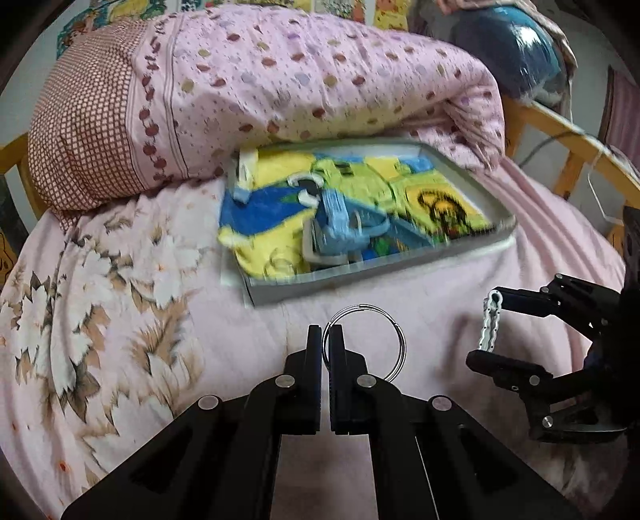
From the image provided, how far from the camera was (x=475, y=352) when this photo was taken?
0.404 ft

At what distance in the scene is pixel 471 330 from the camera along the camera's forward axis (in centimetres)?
18.1

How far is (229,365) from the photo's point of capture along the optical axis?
0.155 m

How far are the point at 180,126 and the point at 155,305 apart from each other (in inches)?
8.09

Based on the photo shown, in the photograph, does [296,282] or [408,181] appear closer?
[296,282]

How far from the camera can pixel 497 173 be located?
39.4 centimetres

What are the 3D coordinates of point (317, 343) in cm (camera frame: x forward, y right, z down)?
(10.4, -0.2, 3.2)

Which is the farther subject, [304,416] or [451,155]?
[451,155]

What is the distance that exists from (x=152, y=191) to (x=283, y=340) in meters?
0.306

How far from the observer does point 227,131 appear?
10.24 inches

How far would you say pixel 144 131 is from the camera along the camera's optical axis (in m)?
0.204

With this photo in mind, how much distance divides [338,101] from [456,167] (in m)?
0.223

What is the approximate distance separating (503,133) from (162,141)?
62.2 cm

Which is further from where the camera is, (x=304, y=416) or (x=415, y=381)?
(x=415, y=381)

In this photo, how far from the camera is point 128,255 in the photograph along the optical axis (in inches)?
8.41

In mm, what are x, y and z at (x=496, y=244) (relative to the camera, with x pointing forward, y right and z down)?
(260, 228, -33)

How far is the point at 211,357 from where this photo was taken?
6.17 inches

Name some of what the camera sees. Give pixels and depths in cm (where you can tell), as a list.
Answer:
- silver ring [365,341]
- tray [460,247]: 22.3 cm
